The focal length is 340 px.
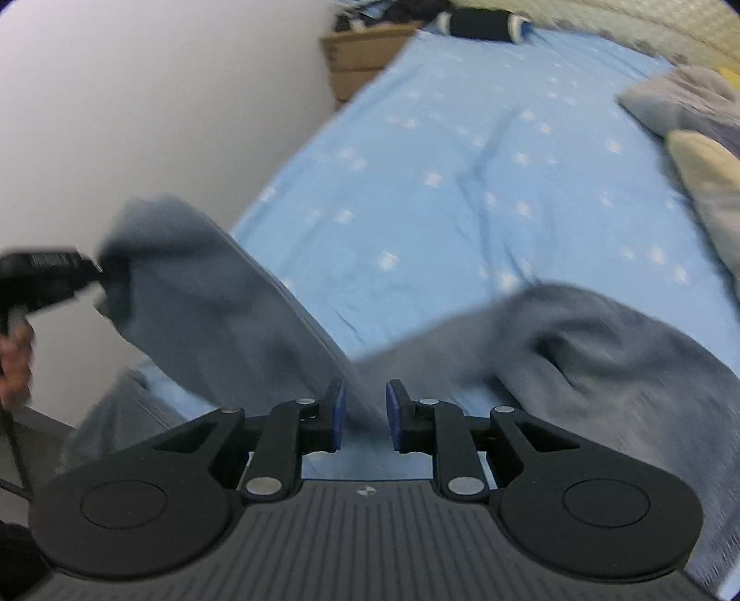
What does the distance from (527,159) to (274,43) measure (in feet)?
3.157

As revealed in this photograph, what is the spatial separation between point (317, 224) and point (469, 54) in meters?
0.727

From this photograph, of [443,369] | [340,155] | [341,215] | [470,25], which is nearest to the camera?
[443,369]

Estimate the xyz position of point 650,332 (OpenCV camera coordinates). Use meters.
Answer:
(0.260, 0.028, 0.234)

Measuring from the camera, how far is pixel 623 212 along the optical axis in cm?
37.2

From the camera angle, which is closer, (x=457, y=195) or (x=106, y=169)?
(x=457, y=195)

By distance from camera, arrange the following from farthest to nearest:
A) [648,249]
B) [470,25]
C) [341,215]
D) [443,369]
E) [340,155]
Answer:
[470,25] > [340,155] > [341,215] > [648,249] > [443,369]

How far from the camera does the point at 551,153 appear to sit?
0.462m

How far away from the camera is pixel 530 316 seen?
10.51 inches

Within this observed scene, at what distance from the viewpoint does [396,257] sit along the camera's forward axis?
42.8 centimetres

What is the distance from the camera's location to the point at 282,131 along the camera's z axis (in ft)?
3.598

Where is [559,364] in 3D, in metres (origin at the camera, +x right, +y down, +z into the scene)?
(0.168, 0.055, 0.262)

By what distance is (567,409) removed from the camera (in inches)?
9.68

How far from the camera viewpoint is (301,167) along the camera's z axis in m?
0.586

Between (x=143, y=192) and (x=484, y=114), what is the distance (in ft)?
2.807

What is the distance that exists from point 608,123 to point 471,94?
297mm

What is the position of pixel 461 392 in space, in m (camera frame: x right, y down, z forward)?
(0.084, 0.082, 0.292)

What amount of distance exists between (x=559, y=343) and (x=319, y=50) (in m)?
1.340

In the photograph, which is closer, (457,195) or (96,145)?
(457,195)

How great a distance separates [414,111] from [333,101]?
2.699ft

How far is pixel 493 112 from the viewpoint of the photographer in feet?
1.823

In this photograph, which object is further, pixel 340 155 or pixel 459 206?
pixel 340 155

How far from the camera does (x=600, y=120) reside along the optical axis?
0.483 meters
